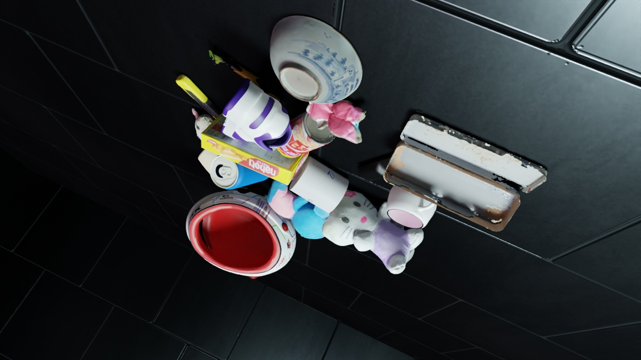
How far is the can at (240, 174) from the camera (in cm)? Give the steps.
Edges: (214, 158), (264, 180)
True size ≈ 11.9 cm
Size in the image = √((264 − 214)² + (180 − 158)²) = 55 px
Focal length ≈ 460 px
Depth = focal length × true size / size in the image = 460 × 11.9 / 55 = 99.5 cm
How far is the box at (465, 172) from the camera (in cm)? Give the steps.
Edges: (406, 122), (543, 182)
True size ≈ 23.6 cm
Size in the image = √((543 − 406)² + (182 − 122)²) = 150 px
Depth = focal length × true size / size in the image = 460 × 23.6 / 150 = 72.4 cm
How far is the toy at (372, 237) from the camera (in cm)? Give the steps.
Edges: (329, 213), (412, 256)
True size ≈ 20.2 cm
Size in the image = √((412 − 329)² + (256 − 213)²) = 93 px
Depth = focal length × true size / size in the image = 460 × 20.2 / 93 = 99.9 cm
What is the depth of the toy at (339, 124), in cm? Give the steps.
Edges: (306, 108), (362, 140)
True size ≈ 10.4 cm
Size in the image = √((362 − 306)² + (140 − 108)²) = 64 px
Depth = focal length × true size / size in the image = 460 × 10.4 / 64 = 74.8 cm
